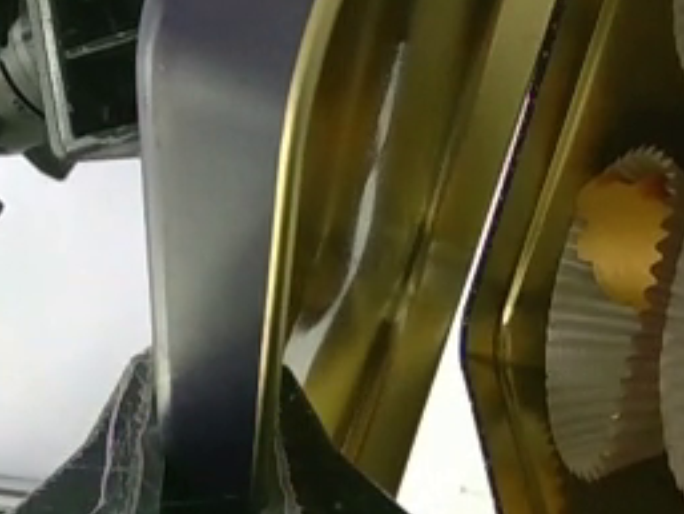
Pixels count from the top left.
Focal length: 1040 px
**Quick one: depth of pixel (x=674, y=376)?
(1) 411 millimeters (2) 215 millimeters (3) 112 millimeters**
2

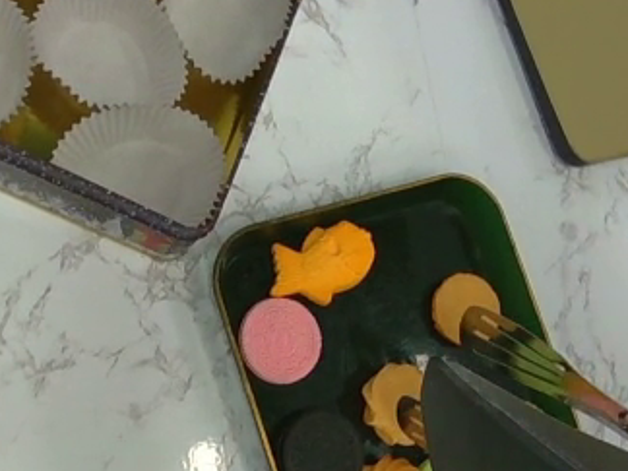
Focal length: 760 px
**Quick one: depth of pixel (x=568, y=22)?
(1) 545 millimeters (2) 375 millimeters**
1

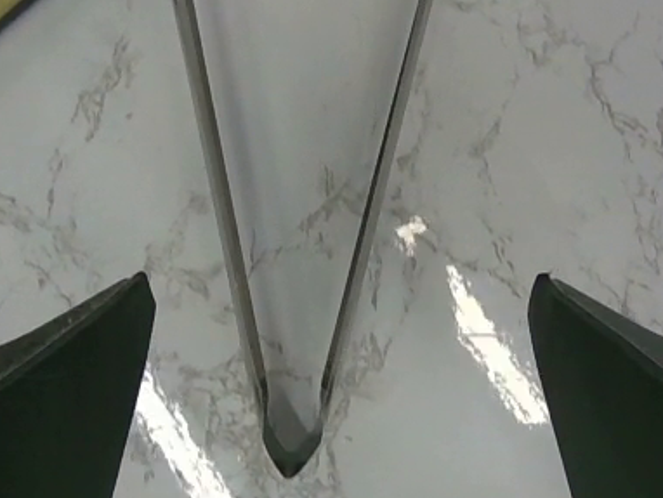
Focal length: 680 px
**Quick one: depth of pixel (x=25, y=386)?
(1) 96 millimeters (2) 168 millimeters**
1

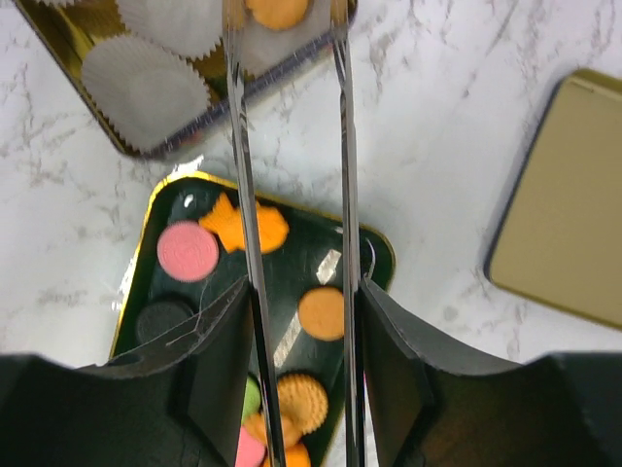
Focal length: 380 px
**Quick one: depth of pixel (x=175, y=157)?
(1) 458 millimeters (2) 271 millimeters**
2

